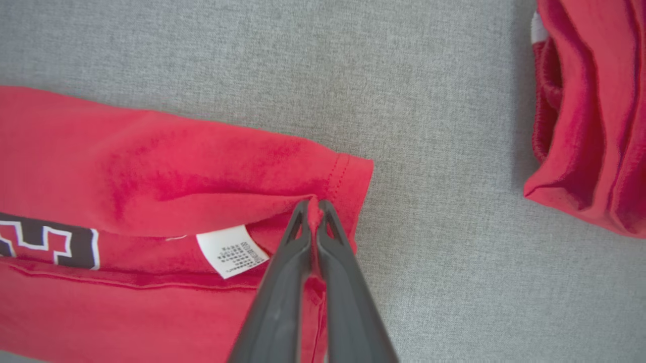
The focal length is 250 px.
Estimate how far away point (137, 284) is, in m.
0.131
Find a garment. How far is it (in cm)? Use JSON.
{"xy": [152, 166], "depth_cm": 11.8}
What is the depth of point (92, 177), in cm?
11.5
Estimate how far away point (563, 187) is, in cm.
12.0
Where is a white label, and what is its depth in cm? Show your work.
Position in the image: (231, 256)
Edge pixels: (207, 259), (252, 239)
Apparent span = √((252 - 207)² + (259 - 239)²) = 49 px
Real span ≈ 2.6 cm
Distance = focal length · real span / apparent span = 250 · 2.6 / 49 = 13.3 cm
